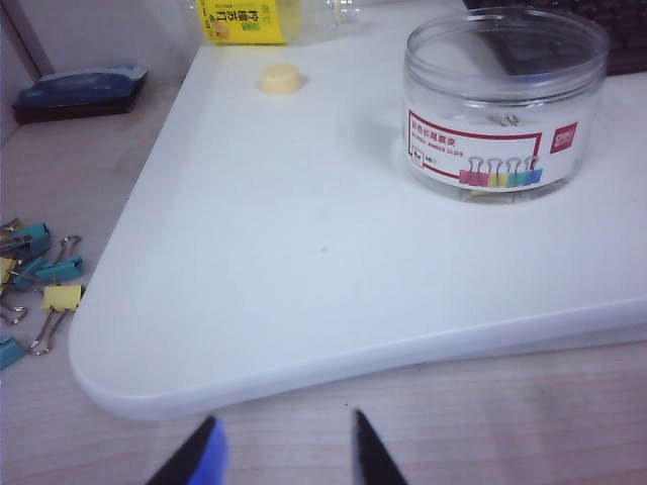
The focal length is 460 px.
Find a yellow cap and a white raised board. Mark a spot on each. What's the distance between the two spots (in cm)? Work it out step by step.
Yellow cap: pixel (280, 78), depth ≈ 37.1 cm
White raised board: pixel (303, 263), depth ≈ 22.8 cm
Gap across the image ≈ 14.6 cm
Depth gap = 37.1 - 22.8 = 14.3 cm
Distance = sqrt(gap across the image^2 + depth gap^2) = sqrt(14.6^2 + 14.3^2) = 20.4 cm
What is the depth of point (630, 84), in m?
0.323
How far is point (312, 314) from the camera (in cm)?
20.3
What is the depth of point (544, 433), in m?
0.212
